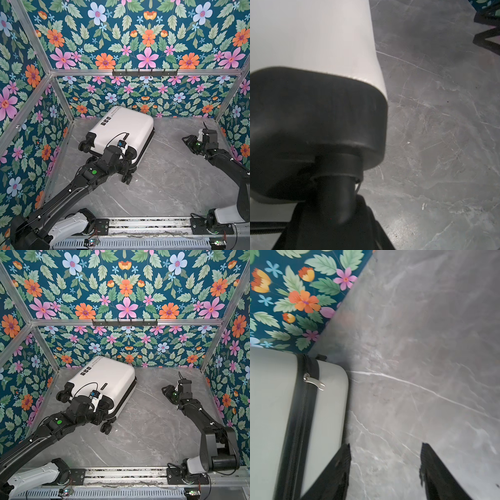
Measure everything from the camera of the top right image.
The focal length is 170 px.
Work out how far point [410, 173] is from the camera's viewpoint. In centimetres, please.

around 35 centimetres

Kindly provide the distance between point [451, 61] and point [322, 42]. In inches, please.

around 20 inches

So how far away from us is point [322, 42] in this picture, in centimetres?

around 9 centimetres

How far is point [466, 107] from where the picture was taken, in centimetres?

around 47 centimetres

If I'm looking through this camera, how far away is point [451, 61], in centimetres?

around 52 centimetres

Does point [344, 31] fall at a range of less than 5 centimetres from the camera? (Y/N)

N

